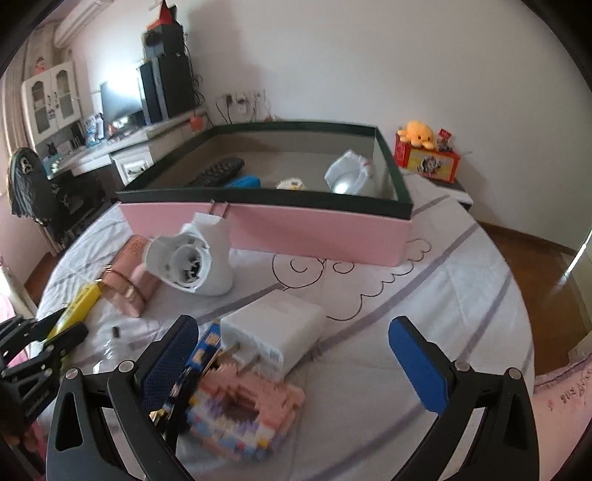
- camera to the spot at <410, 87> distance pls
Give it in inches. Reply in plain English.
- The spot at <410, 87> lies at roughly 32.4 inches from the camera.
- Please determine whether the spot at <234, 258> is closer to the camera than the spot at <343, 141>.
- yep
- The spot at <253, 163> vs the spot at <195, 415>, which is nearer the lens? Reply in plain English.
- Comparing the spot at <253, 163> with the spot at <195, 415>, the nearer to the camera is the spot at <195, 415>.
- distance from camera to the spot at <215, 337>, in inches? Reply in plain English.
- The camera's distance to the spot at <215, 337> comes out to 4.7 inches.
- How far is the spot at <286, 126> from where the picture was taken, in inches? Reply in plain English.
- The estimated depth of the spot at <286, 126> from the camera is 12.6 inches.
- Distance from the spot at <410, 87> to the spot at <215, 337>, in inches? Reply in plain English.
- Taking depth into account, the spot at <215, 337> and the spot at <410, 87> are 52.2 inches apart.
